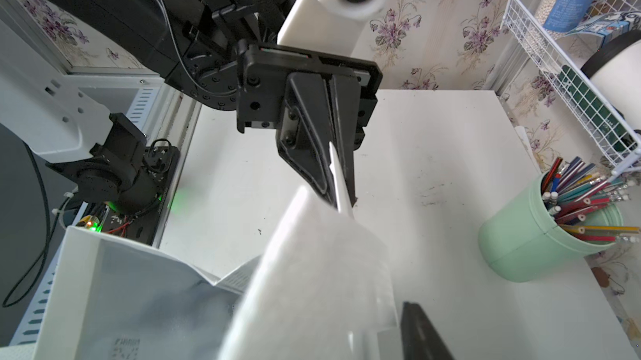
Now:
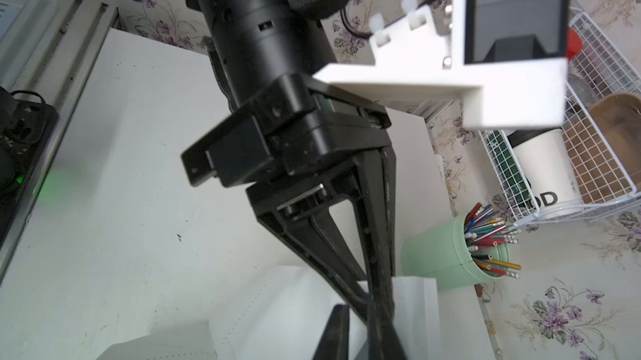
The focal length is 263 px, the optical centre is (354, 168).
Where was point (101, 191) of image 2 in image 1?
[206, 201]
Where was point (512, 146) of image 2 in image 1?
[589, 77]
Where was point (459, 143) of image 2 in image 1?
[543, 105]
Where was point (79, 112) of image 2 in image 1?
[192, 148]
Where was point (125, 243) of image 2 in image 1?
[222, 237]
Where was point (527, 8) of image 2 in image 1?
out of view
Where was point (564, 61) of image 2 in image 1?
moved
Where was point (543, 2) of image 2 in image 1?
out of view
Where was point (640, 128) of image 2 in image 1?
out of view
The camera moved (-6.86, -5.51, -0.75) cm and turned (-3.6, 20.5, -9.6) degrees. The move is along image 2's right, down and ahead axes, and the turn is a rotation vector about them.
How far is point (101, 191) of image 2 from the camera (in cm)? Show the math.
Same point in image 1: (206, 201)
Lens distortion: small
Corrected for the turn = (206, 201) rotated by (3.6, -20.5, 9.6) degrees = (40, 149)
Shift in x = 40 - 101 = -61 px
Pixels from centre = 40 - 354 = -314 px
Depth = (focal length * move right - pixels from centre * move ahead) / shift = (263 * (-6.86) - (-314) * (-0.75)) / (-61) = (-1804.18 - 235.5) / (-61) = -2039.68 / (-61) = 33.4 cm
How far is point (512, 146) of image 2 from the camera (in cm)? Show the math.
Same point in image 1: (589, 77)
Lens distortion: small
Corrected for the turn = (589, 77) rotated by (3.6, -20.5, 9.6) degrees = (469, 105)
Shift in x = 469 - 512 = -43 px
Pixels from centre = 469 - 354 = 115 px
Depth = (focal length * move right - pixels from centre * move ahead) / shift = (263 * (-6.86) - 115 * (-0.75)) / (-43) = (-1804.18 - (-86.25)) / (-43) = -1717.93 / (-43) = 40.0 cm
